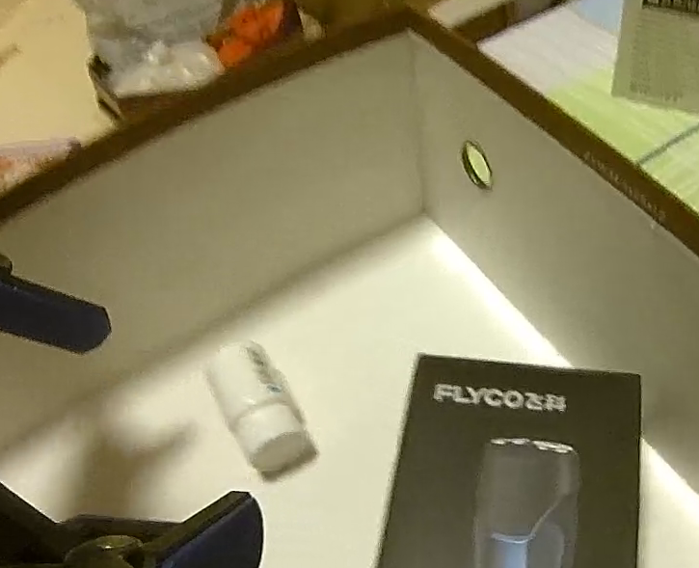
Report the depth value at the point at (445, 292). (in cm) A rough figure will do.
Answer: 30 centimeters.
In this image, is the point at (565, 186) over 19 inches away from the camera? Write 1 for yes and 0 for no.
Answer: 0
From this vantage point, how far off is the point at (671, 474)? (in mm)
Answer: 229 millimeters.
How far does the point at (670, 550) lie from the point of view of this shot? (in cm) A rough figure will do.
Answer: 21 centimeters.
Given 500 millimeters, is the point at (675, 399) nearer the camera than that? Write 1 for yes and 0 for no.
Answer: 1
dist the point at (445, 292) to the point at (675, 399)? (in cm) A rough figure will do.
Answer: 12 centimeters.
